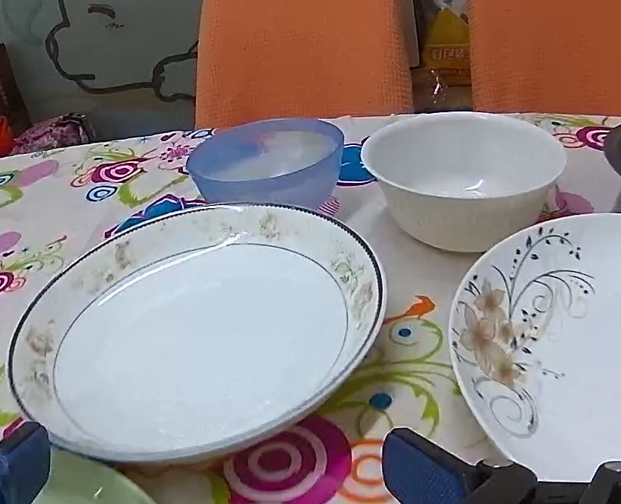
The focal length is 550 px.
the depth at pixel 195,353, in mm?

258 mm

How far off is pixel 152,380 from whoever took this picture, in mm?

245 mm

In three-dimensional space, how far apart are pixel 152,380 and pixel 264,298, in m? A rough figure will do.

0.07 m

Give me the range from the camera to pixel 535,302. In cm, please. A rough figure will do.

24 cm

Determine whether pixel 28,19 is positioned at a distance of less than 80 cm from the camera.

no

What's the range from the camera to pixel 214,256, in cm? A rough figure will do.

31 cm

